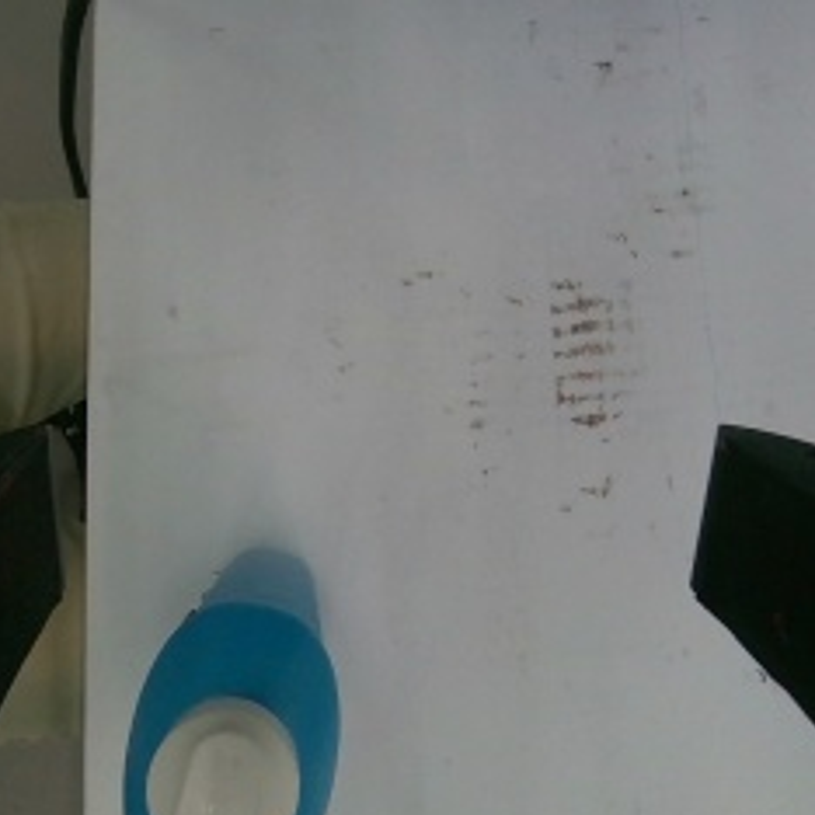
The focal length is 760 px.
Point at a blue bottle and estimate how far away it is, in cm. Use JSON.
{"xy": [231, 747], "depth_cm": 15.9}
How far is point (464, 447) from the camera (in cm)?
37.0
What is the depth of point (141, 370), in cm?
37.5
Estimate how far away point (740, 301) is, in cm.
37.8
